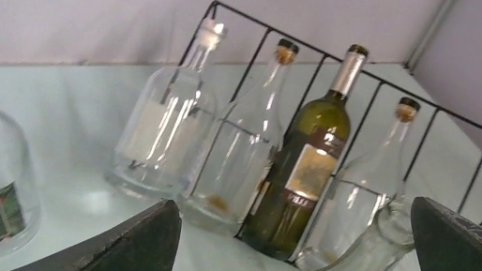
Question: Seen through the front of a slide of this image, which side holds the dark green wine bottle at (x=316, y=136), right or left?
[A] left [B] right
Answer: [B]

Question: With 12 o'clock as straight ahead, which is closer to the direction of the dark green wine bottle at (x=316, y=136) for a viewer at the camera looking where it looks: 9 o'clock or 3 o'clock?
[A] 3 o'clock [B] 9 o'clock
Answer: [A]

